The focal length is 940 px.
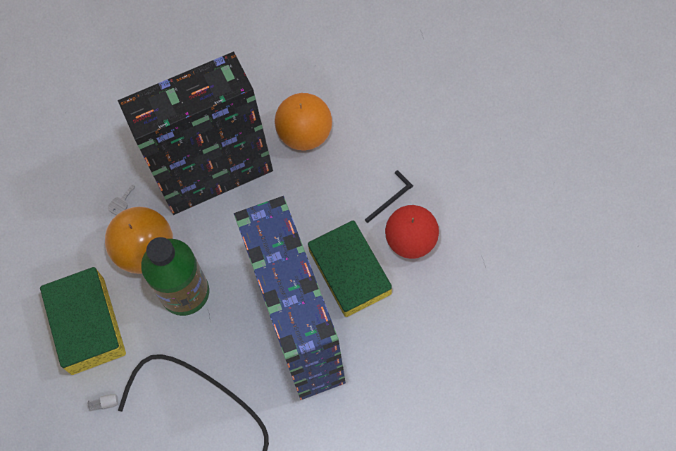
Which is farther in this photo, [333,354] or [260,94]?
[260,94]

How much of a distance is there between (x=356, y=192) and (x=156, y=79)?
13.08 inches

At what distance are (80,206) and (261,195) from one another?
0.241m

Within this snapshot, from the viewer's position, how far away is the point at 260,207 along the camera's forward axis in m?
1.019

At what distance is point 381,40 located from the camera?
1.325 metres

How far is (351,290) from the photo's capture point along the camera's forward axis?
115.1 cm

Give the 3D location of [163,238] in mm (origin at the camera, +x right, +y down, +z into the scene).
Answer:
(-197, 15, 1061)

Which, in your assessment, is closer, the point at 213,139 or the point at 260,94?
the point at 213,139

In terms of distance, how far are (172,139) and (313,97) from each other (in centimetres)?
22.5

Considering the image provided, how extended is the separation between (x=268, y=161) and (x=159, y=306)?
23.3 cm

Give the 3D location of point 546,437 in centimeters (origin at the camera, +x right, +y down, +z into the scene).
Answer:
(24.3, 24.7, 109.7)

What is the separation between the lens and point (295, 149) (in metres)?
1.237

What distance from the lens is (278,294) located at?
0.978 m

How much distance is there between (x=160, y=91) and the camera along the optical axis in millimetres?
1064

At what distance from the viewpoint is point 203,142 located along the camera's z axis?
1.110 m

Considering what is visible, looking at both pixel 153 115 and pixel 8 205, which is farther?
pixel 8 205

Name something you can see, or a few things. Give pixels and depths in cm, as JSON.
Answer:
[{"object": "plug", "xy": [103, 402], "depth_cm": 112.4}, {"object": "bottle", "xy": [174, 275], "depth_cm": 107.7}]

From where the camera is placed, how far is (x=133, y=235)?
114.0 centimetres
